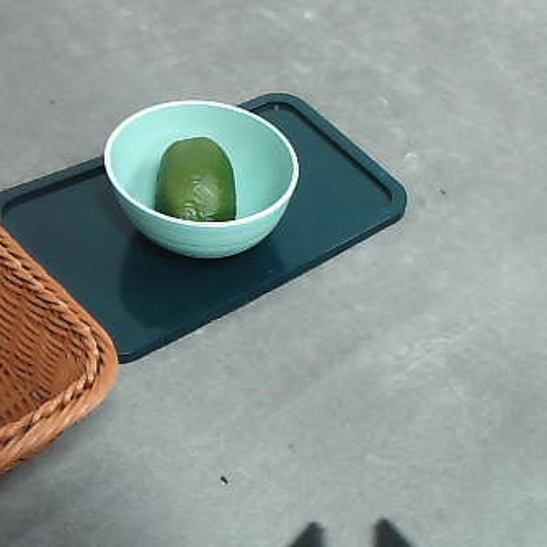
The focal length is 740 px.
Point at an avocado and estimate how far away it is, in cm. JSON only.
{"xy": [195, 180], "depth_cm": 48.3}
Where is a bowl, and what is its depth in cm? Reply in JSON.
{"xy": [263, 159], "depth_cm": 51.5}
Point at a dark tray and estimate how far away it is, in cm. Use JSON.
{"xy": [151, 294], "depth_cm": 47.8}
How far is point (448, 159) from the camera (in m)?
0.61
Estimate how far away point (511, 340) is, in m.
0.51
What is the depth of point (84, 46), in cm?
62.6
